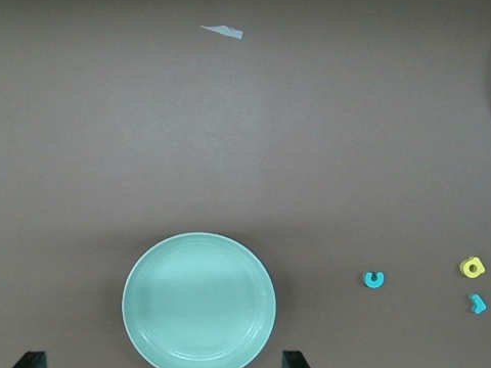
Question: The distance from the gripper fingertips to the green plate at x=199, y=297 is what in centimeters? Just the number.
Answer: 36.7

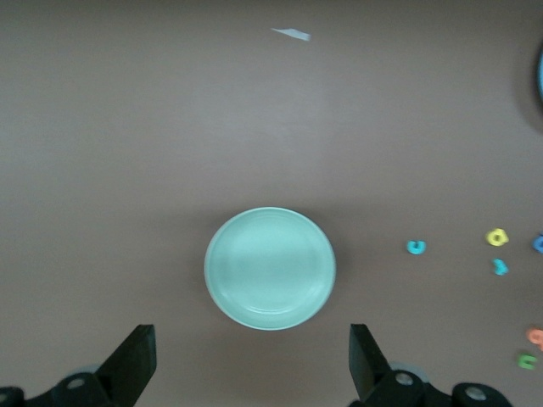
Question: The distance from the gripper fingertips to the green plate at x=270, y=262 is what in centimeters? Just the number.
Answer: 35.8

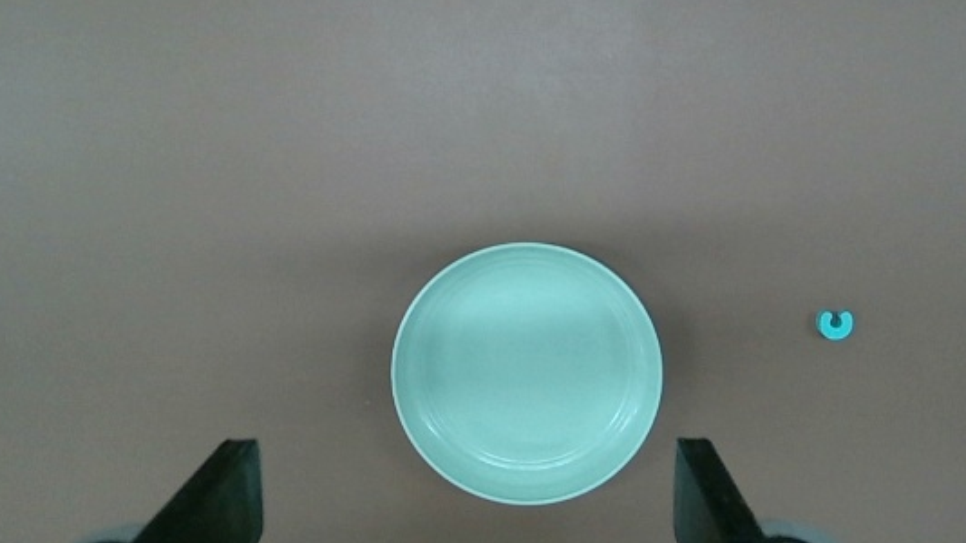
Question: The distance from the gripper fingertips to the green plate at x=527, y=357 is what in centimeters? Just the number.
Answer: 37.0

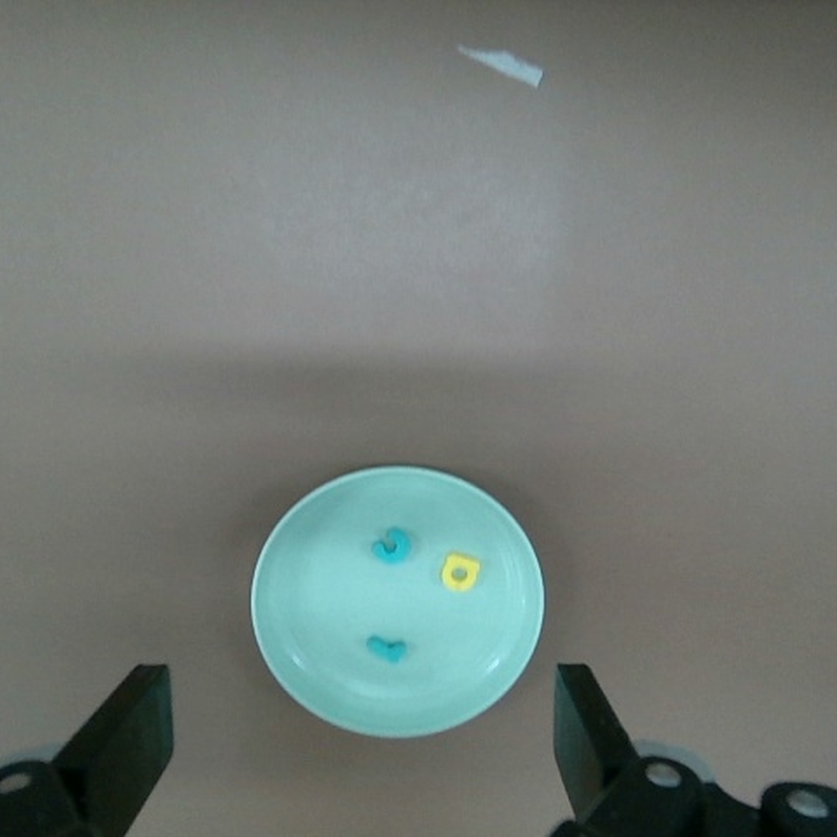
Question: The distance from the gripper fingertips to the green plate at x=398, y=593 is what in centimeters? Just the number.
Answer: 31.5

